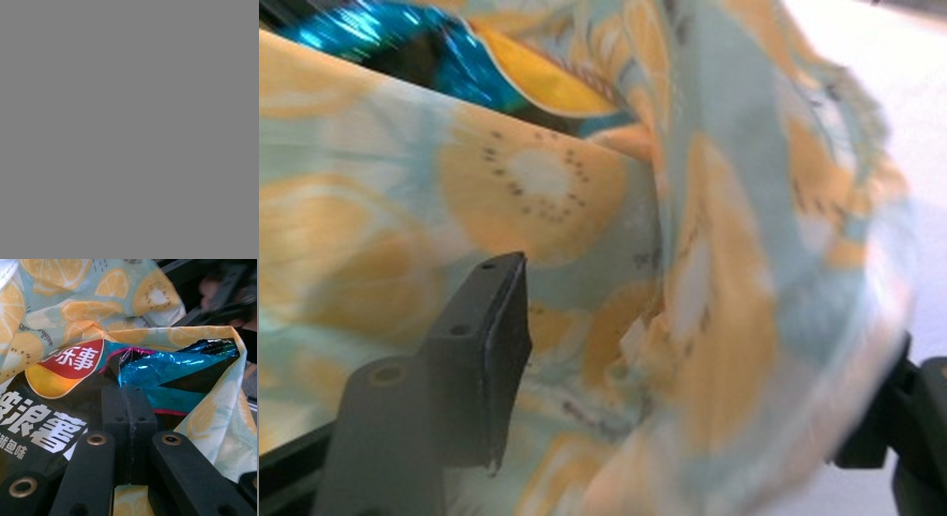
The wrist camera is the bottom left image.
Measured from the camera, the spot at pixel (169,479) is 62 mm away.
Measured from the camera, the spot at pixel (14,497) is 51 mm away.
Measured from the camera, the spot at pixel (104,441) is 74 mm away.
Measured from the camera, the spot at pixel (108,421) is 85 mm away.
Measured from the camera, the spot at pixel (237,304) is 184 mm away.
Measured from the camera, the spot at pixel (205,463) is 64 mm away.
